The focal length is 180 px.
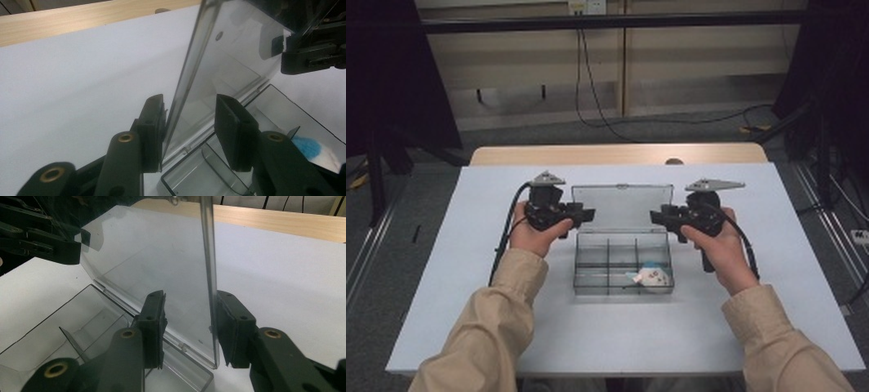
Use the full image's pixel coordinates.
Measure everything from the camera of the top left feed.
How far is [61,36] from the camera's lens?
9.91 inches

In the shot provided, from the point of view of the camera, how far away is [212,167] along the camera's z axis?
18.9 centimetres

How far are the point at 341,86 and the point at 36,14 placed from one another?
0.574 meters

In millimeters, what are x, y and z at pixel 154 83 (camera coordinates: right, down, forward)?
(-26, -21, 241)

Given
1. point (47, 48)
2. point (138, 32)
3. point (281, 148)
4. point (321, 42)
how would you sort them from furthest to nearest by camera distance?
point (138, 32), point (47, 48), point (321, 42), point (281, 148)

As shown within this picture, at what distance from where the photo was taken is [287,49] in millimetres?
193

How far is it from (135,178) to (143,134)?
0.024 meters

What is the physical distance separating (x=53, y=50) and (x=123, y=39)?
9.7cm

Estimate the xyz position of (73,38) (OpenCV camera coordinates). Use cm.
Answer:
(-14.4, -8.6, 25.4)

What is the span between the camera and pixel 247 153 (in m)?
0.076

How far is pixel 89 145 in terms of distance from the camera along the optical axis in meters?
0.174

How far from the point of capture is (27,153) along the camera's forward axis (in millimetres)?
158

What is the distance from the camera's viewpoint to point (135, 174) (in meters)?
0.053

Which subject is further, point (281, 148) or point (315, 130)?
point (315, 130)

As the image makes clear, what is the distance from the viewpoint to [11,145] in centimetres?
15.9

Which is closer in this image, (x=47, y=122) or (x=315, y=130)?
(x=47, y=122)

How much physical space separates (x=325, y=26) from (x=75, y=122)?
284mm
